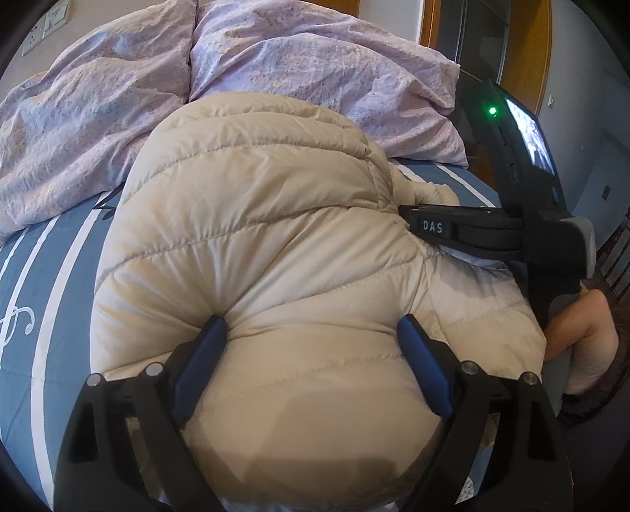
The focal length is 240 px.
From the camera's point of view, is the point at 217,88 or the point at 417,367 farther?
the point at 217,88

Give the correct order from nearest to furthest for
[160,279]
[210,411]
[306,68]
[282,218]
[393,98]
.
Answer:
1. [210,411]
2. [160,279]
3. [282,218]
4. [306,68]
5. [393,98]

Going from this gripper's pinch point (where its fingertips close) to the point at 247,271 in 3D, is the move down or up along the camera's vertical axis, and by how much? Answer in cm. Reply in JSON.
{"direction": "up", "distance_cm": 2.8}

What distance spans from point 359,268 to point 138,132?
0.39m

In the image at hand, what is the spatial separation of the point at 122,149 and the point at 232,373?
1.260ft

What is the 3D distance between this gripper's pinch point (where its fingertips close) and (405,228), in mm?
79

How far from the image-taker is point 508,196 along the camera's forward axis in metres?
0.09

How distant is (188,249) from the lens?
97mm

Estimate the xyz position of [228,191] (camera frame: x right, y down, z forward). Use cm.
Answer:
(-3.8, -3.0, 10.2)

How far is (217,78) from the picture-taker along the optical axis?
284 mm

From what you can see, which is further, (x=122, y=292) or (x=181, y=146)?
(x=181, y=146)

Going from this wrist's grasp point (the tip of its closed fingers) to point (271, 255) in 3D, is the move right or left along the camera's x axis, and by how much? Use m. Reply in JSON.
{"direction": "left", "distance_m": 0.019}

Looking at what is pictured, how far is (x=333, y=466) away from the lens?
5.3 cm

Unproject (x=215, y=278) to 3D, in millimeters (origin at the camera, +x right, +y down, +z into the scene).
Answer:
(-44, 9, 102)

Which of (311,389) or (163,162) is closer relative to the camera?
(311,389)

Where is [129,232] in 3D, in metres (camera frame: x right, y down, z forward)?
(-0.088, -0.012, 0.091)

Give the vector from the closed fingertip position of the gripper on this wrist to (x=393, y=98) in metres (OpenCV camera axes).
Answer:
(0.131, -0.296, 0.192)

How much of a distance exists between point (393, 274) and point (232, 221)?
0.265ft

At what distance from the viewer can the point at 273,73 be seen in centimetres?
28.4

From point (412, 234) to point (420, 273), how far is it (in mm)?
30

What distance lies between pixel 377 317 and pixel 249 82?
0.36 m

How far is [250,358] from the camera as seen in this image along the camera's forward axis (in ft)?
0.30

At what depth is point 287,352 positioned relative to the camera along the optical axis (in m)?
0.09

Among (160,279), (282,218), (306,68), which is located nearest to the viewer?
(160,279)

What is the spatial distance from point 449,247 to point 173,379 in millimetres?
140

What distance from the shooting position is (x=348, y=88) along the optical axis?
31.4 cm

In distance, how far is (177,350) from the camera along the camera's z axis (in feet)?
0.26
